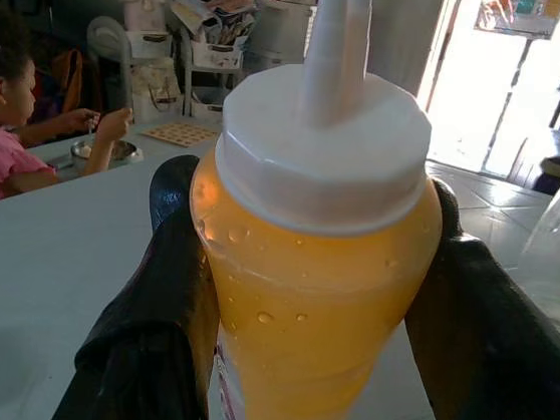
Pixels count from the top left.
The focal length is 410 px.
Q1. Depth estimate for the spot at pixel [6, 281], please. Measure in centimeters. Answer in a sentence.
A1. From the viewpoint of this photo, the spot at pixel [6, 281] is 24 cm away.

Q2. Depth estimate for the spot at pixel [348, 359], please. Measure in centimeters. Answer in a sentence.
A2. The z-distance from the camera to the spot at pixel [348, 359] is 8 cm.

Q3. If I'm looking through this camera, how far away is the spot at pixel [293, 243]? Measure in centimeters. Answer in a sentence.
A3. The spot at pixel [293, 243] lies at roughly 6 cm from the camera.

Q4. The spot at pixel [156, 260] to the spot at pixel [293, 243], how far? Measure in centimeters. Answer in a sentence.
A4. The Euclidean distance from the spot at pixel [156, 260] to the spot at pixel [293, 243] measures 2 cm.

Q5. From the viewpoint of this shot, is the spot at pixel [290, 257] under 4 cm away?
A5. Nope.

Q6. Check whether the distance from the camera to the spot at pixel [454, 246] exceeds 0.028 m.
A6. Yep.

